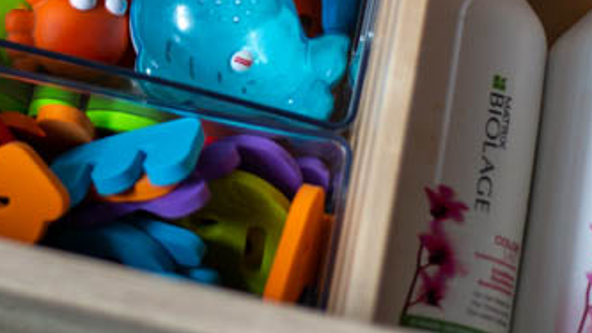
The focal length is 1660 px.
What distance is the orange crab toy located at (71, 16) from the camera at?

Somewhere near 80.8 cm.

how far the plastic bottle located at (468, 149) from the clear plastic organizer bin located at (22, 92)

roughly 21.5 cm

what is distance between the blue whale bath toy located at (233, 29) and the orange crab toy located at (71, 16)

About 7.9 cm apart.

